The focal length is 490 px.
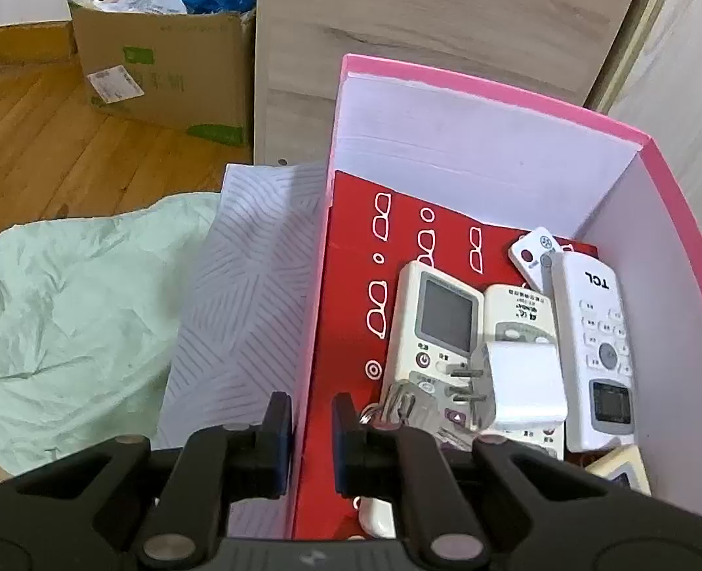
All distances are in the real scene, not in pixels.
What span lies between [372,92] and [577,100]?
0.47m

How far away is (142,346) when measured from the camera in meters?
0.59

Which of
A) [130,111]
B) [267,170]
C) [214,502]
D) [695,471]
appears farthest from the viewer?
[130,111]

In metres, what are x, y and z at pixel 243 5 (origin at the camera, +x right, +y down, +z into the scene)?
(-0.167, -0.460, 0.697)

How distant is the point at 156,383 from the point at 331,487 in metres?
0.44

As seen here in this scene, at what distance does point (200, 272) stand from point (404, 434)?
0.731ft

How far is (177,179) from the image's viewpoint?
80.1 centimetres

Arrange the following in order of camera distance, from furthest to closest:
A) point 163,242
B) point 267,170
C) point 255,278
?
point 163,242 → point 267,170 → point 255,278

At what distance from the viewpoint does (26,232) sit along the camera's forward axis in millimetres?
603

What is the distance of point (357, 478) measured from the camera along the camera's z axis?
0.09 m

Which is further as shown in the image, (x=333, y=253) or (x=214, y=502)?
(x=333, y=253)

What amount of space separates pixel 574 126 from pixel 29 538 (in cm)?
31.4

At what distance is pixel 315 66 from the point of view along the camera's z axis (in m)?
0.61

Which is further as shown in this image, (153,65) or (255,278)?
(153,65)

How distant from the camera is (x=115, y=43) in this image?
69.6 cm

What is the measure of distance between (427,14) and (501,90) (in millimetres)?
349

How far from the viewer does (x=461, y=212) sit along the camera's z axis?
327 mm

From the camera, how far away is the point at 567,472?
0.08 m

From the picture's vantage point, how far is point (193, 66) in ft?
2.32

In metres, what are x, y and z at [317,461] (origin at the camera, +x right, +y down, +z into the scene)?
(-0.014, 0.075, 0.200)

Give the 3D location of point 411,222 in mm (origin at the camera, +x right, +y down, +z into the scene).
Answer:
(37, -38, 297)

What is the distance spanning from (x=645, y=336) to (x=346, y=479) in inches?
9.66

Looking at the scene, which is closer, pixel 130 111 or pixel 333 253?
pixel 333 253
